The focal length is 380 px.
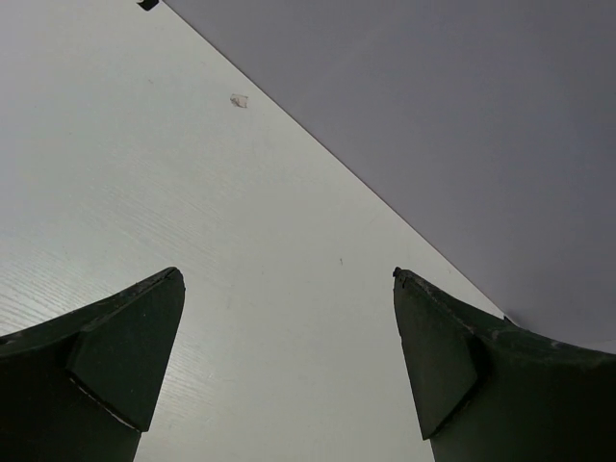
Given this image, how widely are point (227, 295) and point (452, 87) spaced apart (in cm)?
38.6

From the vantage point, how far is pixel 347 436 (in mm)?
448

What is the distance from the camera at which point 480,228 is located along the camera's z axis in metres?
0.659

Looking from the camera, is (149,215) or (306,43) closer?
(149,215)

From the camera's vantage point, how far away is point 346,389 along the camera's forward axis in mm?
471

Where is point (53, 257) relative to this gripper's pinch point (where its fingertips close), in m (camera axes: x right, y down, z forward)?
(-0.205, 0.003, 0.169)

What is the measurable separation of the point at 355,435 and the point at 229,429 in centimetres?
17.4

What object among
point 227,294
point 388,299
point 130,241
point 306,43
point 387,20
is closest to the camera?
point 130,241

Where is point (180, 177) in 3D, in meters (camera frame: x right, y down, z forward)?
(-0.135, -0.064, 0.424)

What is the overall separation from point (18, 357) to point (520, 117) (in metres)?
0.576

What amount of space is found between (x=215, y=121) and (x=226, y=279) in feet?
0.677

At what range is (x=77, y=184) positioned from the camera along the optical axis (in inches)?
13.79

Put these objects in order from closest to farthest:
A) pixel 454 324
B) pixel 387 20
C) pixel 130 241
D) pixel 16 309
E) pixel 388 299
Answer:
pixel 454 324, pixel 16 309, pixel 130 241, pixel 387 20, pixel 388 299

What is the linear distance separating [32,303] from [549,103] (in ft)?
1.963

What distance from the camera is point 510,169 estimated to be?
1.829ft

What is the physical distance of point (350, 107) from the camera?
0.546 meters

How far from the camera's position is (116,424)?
9.7cm

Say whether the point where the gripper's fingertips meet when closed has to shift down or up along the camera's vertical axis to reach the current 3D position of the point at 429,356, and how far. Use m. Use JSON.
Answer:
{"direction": "down", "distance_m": 0.018}

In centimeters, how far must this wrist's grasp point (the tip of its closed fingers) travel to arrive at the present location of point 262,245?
31.8

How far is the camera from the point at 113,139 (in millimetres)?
387

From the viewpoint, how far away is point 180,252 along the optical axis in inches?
15.50

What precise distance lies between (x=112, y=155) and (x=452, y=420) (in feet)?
1.280

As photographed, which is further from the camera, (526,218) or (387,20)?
(526,218)

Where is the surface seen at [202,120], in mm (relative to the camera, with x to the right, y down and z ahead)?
(-122, -142, 470)

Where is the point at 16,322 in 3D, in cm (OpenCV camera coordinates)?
(-21.9, 6.8, 28.8)

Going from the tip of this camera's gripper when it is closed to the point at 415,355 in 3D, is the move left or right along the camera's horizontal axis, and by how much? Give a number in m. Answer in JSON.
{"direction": "right", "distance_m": 0.042}

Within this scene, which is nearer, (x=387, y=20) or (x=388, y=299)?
(x=387, y=20)
